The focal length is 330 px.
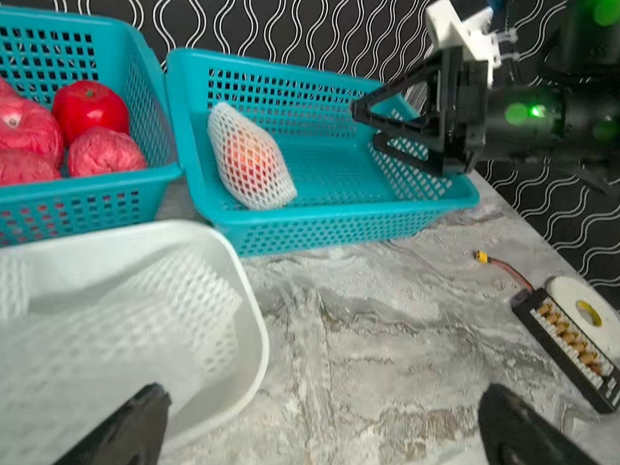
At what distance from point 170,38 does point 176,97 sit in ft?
0.637

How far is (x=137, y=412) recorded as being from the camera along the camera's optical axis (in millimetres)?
86

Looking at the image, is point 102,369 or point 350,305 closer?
point 102,369

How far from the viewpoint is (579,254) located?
0.585 meters

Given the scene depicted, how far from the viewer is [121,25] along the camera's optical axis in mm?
383

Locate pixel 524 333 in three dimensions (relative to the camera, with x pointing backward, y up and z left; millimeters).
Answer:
(-430, -127, -291)

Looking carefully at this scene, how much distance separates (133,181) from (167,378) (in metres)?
0.150

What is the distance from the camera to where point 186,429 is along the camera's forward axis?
0.211 meters

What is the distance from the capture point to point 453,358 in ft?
1.226

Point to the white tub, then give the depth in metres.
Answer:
[258, 335], 0.262 metres

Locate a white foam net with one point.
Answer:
(253, 158)

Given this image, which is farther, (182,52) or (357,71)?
(357,71)

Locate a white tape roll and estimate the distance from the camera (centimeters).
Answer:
(587, 314), 48.8 centimeters

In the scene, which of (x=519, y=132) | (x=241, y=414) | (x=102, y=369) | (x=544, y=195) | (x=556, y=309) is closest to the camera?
(x=102, y=369)

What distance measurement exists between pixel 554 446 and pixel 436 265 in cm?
41.1

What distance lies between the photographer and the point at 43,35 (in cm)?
36.5

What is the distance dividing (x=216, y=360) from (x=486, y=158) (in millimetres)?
263

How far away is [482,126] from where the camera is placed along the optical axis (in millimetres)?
229

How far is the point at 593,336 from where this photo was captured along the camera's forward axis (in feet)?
1.478

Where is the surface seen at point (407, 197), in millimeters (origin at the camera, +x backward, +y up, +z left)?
(-488, 51, -150)
